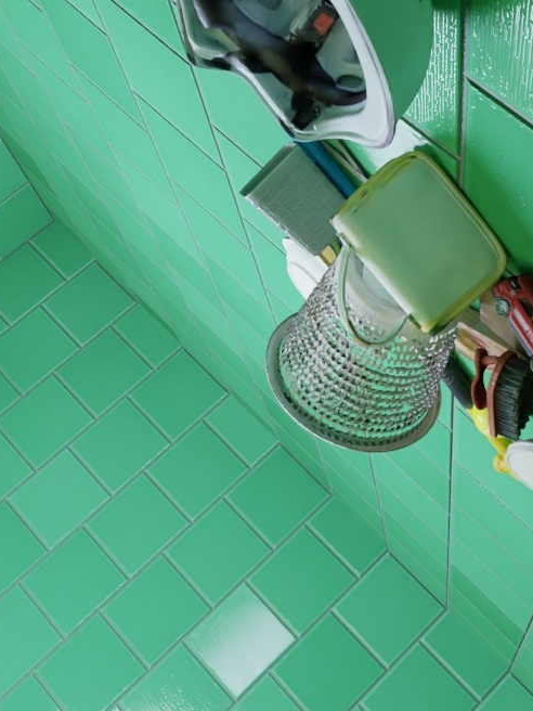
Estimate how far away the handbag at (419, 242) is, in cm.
101.4
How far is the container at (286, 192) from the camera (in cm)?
121.6
